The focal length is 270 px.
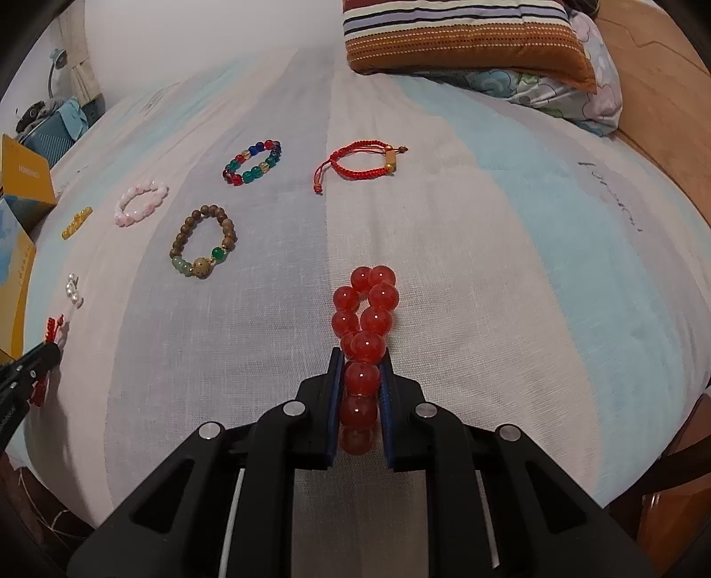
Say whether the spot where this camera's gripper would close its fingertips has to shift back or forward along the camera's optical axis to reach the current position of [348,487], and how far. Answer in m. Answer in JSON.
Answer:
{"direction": "back", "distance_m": 0.035}

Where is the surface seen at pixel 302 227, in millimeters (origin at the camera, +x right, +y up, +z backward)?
(-40, 41, -176)

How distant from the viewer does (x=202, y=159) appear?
24.8 centimetres

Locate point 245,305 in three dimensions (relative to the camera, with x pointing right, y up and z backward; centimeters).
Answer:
(-6.6, -0.8, -14.3)

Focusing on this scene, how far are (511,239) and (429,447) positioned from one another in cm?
16.1

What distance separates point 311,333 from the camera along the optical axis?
0.135 meters

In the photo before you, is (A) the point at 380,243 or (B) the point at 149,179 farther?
(B) the point at 149,179

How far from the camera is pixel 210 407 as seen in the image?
0.110 metres

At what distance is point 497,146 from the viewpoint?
0.869ft

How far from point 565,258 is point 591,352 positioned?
0.075 metres

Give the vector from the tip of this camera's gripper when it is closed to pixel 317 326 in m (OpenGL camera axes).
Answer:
(-0.024, 0.018, -0.008)

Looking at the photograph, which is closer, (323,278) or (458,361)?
(458,361)

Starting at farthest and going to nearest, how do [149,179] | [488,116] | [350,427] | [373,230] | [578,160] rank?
[488,116]
[578,160]
[149,179]
[373,230]
[350,427]

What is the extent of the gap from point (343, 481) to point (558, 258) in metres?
0.197

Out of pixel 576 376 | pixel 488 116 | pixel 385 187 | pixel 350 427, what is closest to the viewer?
pixel 350 427

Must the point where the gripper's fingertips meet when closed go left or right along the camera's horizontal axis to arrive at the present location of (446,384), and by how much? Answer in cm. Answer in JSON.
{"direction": "right", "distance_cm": 3.9}

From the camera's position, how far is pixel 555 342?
0.129 m

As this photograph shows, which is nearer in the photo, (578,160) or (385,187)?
(385,187)

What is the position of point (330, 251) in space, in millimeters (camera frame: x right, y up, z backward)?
(-20, 23, -165)

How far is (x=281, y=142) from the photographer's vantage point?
0.260 meters

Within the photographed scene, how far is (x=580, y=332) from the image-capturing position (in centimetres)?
13.1

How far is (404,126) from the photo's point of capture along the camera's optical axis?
0.943ft

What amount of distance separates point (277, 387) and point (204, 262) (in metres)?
0.092

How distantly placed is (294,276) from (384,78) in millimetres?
630

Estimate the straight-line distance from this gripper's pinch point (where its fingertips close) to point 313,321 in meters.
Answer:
0.035

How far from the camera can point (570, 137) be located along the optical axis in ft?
1.132

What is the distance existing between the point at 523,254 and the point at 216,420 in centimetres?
20.9
